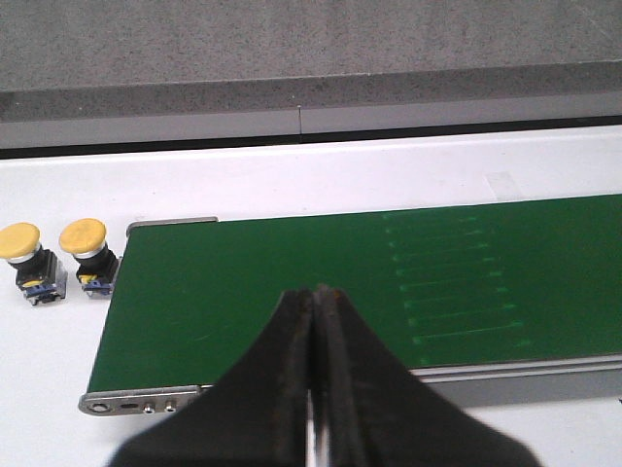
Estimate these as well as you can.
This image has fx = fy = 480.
[request] The spot at (454, 265) is how far from the camera?
[reply] 38.2 cm
[request] How far would I have to move to get from the spot at (42, 322) to the spot at (26, 97) in a straight line?
[reply] 26.1 cm
[request] If you measured straight from the spot at (377, 73) to the spot at (454, 265) with a ruler, what would you get?
[reply] 25.3 cm
[request] How far apart are the spot at (141, 344) and the spot at (463, 213) in real space, point to point?
[reply] 28.2 cm
[request] From the camera's point of view, which is nearer: the spot at (141, 344) or the spot at (26, 97)?
[reply] the spot at (141, 344)
